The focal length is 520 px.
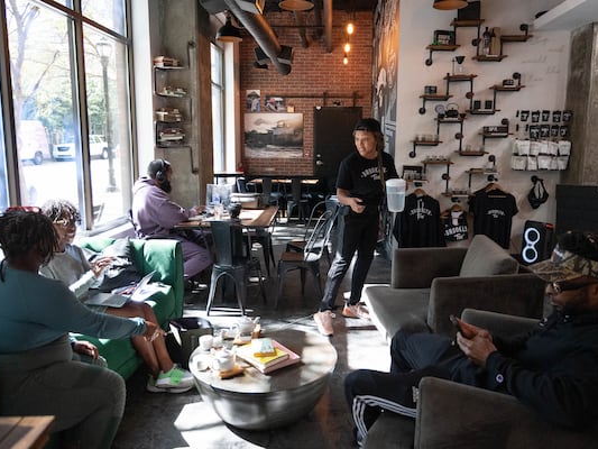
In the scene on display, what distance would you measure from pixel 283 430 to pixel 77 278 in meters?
1.48

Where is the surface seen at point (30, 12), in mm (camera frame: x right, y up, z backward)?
(-2073, 1635, -4014)

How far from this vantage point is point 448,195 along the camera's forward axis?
6107 mm

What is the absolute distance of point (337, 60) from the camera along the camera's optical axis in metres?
10.7

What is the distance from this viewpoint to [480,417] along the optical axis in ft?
5.38

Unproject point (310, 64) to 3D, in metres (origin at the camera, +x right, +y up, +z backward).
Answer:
(0.23, 3.30, -10.79)

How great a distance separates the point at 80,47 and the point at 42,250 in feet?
10.9

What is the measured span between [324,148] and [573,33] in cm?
570

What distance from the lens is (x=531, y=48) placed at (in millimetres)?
5849

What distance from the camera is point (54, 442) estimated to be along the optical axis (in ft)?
7.25

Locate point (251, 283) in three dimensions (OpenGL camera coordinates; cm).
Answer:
(-49, -62, -547)

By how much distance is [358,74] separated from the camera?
421 inches

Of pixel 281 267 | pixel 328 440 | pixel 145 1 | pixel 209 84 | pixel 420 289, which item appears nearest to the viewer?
pixel 328 440

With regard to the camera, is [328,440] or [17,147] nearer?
[328,440]

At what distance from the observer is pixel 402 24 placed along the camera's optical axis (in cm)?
585

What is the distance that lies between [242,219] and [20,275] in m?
3.01

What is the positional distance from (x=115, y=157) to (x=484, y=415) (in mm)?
5024

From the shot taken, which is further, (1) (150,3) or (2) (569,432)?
(1) (150,3)

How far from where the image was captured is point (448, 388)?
1679 millimetres

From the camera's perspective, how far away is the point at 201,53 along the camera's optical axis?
6.46 m

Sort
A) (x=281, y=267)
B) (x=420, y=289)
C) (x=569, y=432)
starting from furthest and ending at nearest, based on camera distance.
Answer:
(x=281, y=267) → (x=420, y=289) → (x=569, y=432)

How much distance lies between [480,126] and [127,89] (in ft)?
13.3

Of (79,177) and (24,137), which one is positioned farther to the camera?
(79,177)
